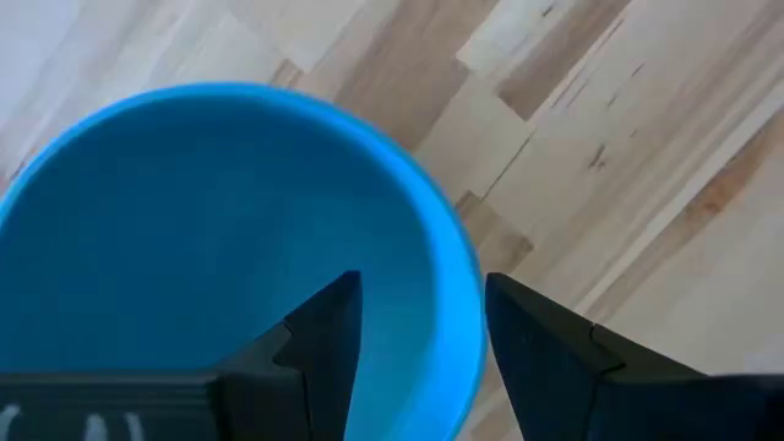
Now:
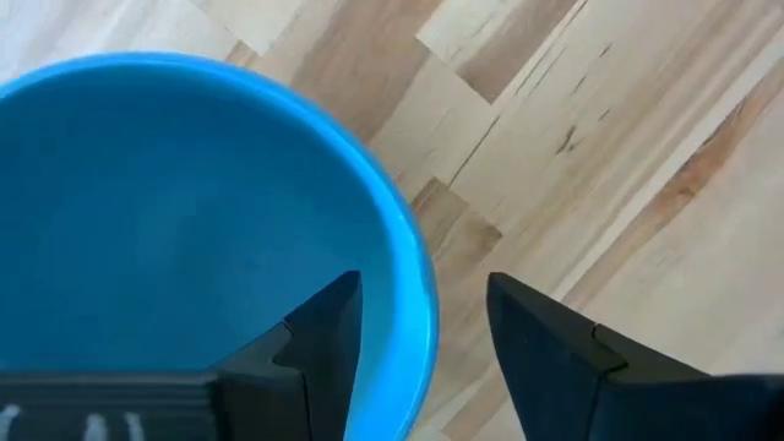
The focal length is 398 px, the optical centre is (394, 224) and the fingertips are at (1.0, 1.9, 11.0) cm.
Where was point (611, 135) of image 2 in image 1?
[641, 152]
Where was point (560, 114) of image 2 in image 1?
[592, 131]
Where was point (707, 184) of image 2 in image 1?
[732, 200]
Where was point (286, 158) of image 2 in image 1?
[332, 172]
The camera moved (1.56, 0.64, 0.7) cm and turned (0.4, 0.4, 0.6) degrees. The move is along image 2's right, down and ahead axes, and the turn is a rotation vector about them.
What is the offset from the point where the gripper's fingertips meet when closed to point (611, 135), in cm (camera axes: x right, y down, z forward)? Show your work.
Match in image 1: (641, 152)
Lens distortion: small
Without the rotation = (641, 152) rotated by (-0.4, -0.4, -0.6) degrees = (636, 153)
Shift in x = 636 - 611 = 25 px
Pixels from centre = 636 - 394 = 242 px
Depth = (focal length * move right - pixels from centre * move ahead) / shift = (398 * 1.56 - 242 * 0.7) / 25 = (620.88 - 169.4) / 25 = 451.48 / 25 = 18.1 cm
Right of the camera = (x - centre x) * depth / focal length = (611 - 394) * 18.1 / 398 = 9.9 cm
Down from the camera = (y - centre y) * depth / focal length = (135 - 224) * 18.1 / 398 = -4.0 cm
Offset = (right, down, depth) - fingertips = (9.9, -4.0, 18.1) - (1.0, 1.9, 11.0) = (8.9, -5.9, 7.1) cm
Between the fingers? no
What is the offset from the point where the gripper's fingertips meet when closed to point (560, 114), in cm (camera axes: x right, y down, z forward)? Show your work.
Match in image 1: (592, 131)
Lens distortion: small
Without the rotation = (592, 131) rotated by (-0.4, -0.4, -0.6) degrees = (587, 132)
Shift in x = 587 - 560 = 27 px
Pixels from centre = 587 - 394 = 193 px
Depth = (focal length * move right - pixels from centre * move ahead) / shift = (398 * 1.56 - 193 * 0.7) / 27 = (620.88 - 135.1) / 27 = 485.78 / 27 = 18.0 cm
Right of the camera = (x - centre x) * depth / focal length = (560 - 394) * 18.0 / 398 = 7.5 cm
Down from the camera = (y - centre y) * depth / focal length = (114 - 224) * 18.0 / 398 = -5.0 cm
Offset = (right, down, depth) - fingertips = (7.5, -5.0, 18.0) - (1.0, 1.9, 11.0) = (6.5, -6.9, 7.0) cm
Between the fingers? no
